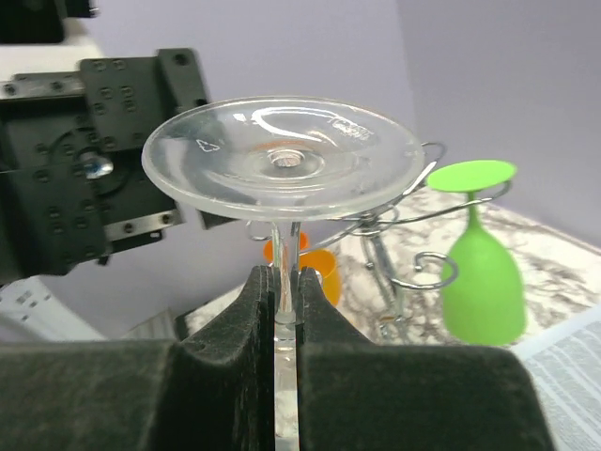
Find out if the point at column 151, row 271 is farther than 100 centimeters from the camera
No.
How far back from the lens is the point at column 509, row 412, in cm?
3.0 centimeters.
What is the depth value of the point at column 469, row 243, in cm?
34.6 centimeters.
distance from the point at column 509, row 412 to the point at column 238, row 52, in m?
0.760 meters.
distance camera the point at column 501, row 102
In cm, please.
68.4 centimeters.
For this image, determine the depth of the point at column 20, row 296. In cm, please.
46.3 centimeters.
